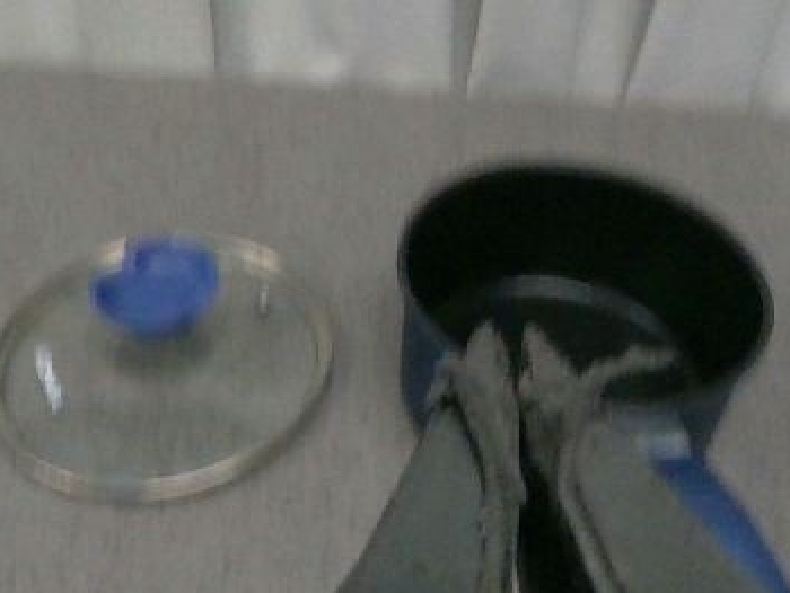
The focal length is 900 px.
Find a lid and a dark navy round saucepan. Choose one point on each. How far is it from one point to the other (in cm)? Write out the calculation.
Lid: pixel (159, 366), depth: about 45.9 cm
Dark navy round saucepan: pixel (597, 258), depth: about 49.5 cm
Gap in the image plane: about 23.6 cm
Depth gap = 49.5 - 45.9 = 3.6 cm
Total distance = sqrt(gap in the image plane^2 + depth gap^2) = sqrt(23.6^2 + 3.6^2) = 23.9 cm
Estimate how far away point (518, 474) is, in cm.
7.8
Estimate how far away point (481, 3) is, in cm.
65.1
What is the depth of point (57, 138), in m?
0.622
